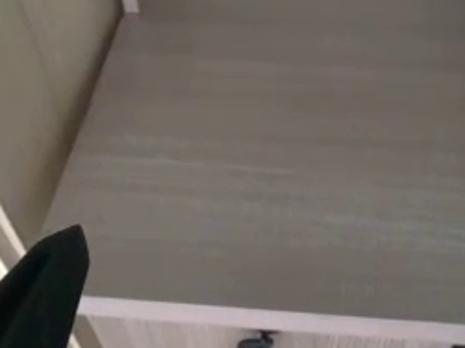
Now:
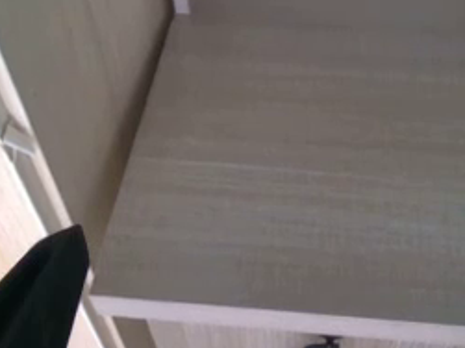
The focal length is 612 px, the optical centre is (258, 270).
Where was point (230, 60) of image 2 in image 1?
[176, 57]
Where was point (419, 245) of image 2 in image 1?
[353, 239]
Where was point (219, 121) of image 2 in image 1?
[161, 118]
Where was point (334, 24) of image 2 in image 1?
[282, 22]
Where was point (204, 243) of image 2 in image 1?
[139, 239]
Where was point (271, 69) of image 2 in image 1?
[216, 66]
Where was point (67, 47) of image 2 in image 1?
out of view
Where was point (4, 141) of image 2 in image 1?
out of view
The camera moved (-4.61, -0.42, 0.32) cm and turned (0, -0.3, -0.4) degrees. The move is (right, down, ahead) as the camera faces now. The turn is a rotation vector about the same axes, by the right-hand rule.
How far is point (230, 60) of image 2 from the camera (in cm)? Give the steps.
Same point in image 1: (176, 57)
Lens distortion: small
Corrected for the turn = (176, 57) rotated by (0, 0.3, 0.4) degrees = (181, 57)
Shift in x = 181 - 230 = -49 px
Pixels from centre = 181 - 258 = -77 px
Depth = (focal length * move right - pixels from centre * move ahead) / shift = (612 * (-4.61) - (-77) * 0.32) / (-49) = (-2821.32 - (-24.64)) / (-49) = -2796.68 / (-49) = 57.1 cm
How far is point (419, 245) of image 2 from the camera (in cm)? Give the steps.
Same point in image 1: (353, 239)
Lens distortion: small
Corrected for the turn = (353, 239) rotated by (0, 0.3, 0.4) degrees = (356, 240)
Shift in x = 356 - 419 = -63 px
Pixels from centre = 356 - 258 = 98 px
Depth = (focal length * move right - pixels from centre * move ahead) / shift = (612 * (-4.61) - 98 * 0.32) / (-63) = (-2821.32 - 31.36) / (-63) = -2852.68 / (-63) = 45.3 cm
